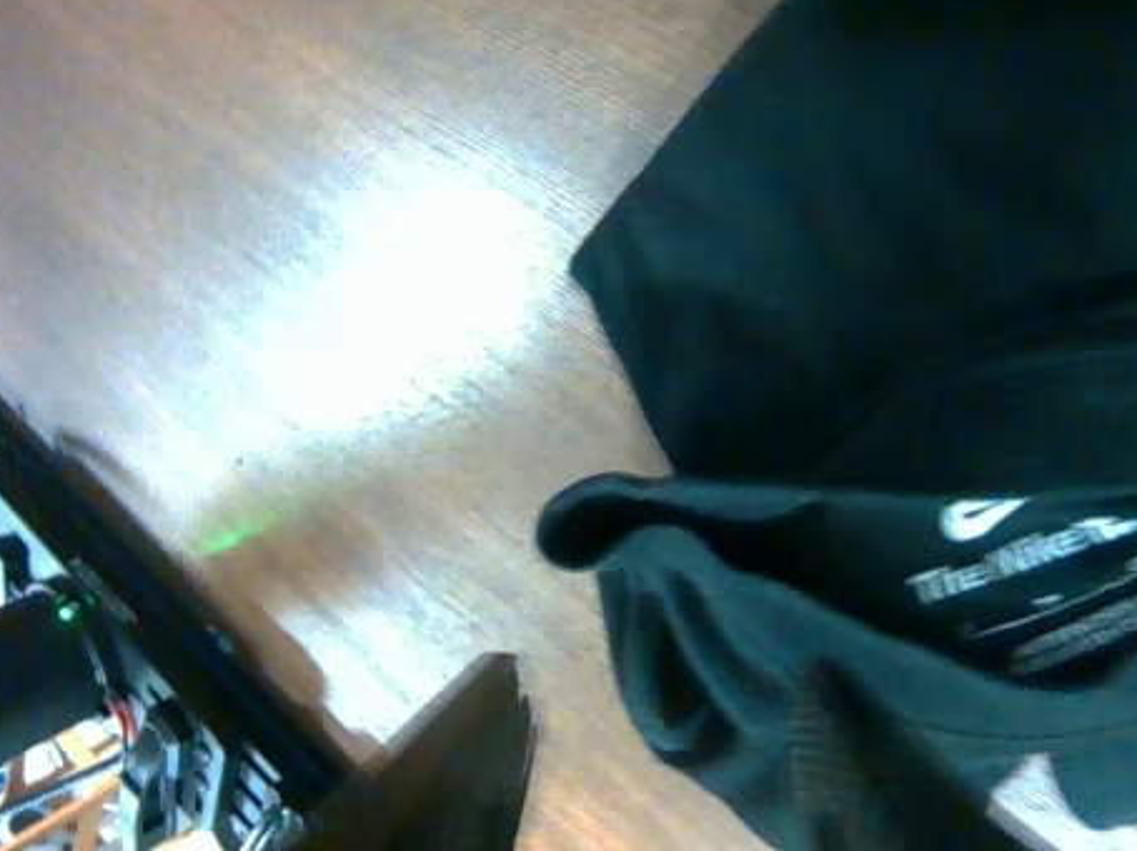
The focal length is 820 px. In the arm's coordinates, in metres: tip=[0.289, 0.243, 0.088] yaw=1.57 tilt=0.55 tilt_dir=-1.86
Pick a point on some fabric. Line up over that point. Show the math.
Fabric: at (1018, 266)
Where the gripper would land: (868, 476)
Gap right in the picture ~ 0.022 m
Gap up in the picture ~ 0.042 m
Picture right, in the arm's axes = (cos(yaw), sin(yaw)) = (cos(1.57), sin(1.57)) = (0.001, 1.000)
Picture up, in the arm's axes = (-sin(yaw), cos(yaw)) = (-1.000, 0.001)
Move = gap right * picture right + gap up * picture up = 0.022 * (0.001, 1.000) + 0.042 * (-1.000, 0.001) = (-0.042, 0.022) m
New position = tip + move = (0.289, 0.243) + (-0.042, 0.022) = (0.247, 0.265) m
Length of the move = sqrt((-0.042)**2 + 0.022**2) = 0.047 m
Lined up before moving (within 0.02 m)? 0.047 >= 0.02, so no
